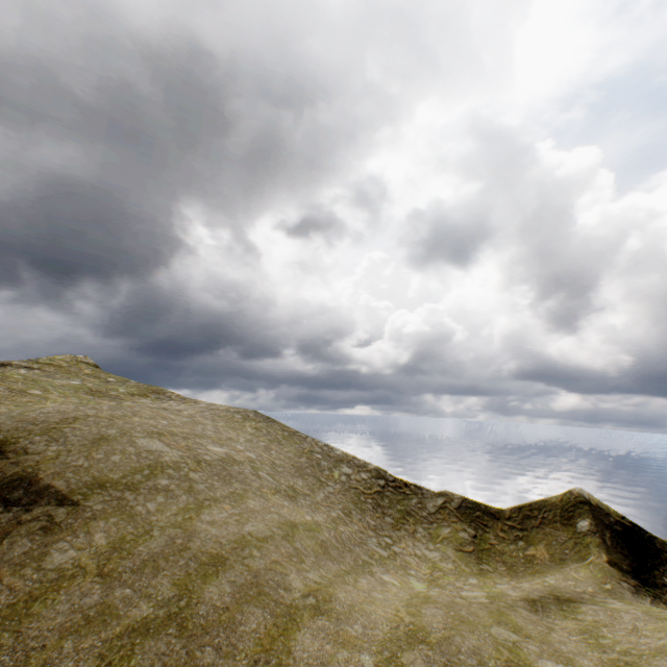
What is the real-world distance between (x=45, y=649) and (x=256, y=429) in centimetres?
2486

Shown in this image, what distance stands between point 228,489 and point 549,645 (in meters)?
14.2

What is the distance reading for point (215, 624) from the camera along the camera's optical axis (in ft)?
29.9

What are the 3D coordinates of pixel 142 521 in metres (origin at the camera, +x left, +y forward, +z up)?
(7.28, 12.69, -7.16)

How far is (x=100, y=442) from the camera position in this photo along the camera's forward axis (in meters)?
16.3

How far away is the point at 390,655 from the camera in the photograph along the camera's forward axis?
349 inches

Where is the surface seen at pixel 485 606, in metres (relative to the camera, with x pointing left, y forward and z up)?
(-5.99, 13.18, -10.77)

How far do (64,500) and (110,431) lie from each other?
214 inches

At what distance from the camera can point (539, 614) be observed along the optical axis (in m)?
14.1

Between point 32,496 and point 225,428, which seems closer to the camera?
point 32,496

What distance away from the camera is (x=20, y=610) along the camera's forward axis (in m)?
8.70

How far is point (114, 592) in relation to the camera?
31.3 feet

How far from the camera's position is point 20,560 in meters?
10.0

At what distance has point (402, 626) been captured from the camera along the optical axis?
10.1 metres

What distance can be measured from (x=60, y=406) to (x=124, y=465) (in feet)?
24.9

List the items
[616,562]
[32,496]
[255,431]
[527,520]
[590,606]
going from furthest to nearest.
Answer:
[255,431] → [527,520] → [616,562] → [590,606] → [32,496]

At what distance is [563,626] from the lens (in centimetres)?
1291

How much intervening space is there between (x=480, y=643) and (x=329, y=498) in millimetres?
16144

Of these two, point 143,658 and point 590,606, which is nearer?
point 143,658

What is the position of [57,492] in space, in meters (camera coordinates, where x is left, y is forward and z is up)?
(10.55, 12.76, -6.08)

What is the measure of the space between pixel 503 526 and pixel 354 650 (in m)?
22.6

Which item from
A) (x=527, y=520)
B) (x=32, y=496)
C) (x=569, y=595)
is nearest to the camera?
(x=32, y=496)

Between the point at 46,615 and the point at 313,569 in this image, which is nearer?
the point at 46,615
